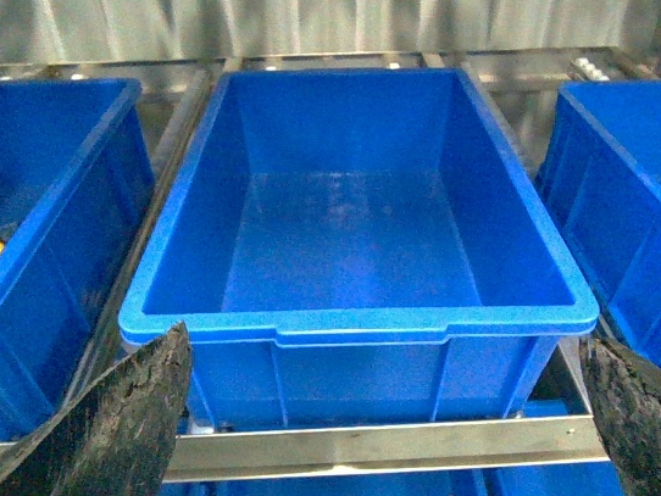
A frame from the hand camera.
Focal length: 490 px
Ranking the surface at (160, 1) and the surface at (225, 373) by distance from the camera, which comes out farther? Return JSON. Answer: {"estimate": "surface at (160, 1)"}
I need the actual distance from the surface at (311, 472) to the surface at (495, 419), not the on-screen one. (in cm) Return JSON. Answer: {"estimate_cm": 17.3}
Give the depth of the surface at (311, 472) relative to the camera. (in cm) Return JSON. Answer: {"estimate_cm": 43.5}
Estimate the distance that separates the surface at (190, 421) and the surface at (160, 1). (in cm) Return JSON. Answer: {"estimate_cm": 109.6}
Checking: how far is the surface at (154, 299) from my camera right now in cm? Return JSON. Answer: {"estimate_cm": 38.3}
What's the distance from my viewpoint to the surface at (495, 419) in cm? Return JSON. Answer: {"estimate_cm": 43.8}
What's the distance between the surface at (154, 299) and the surface at (225, 373) in cm? Return JSON. Answer: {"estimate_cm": 8.1}
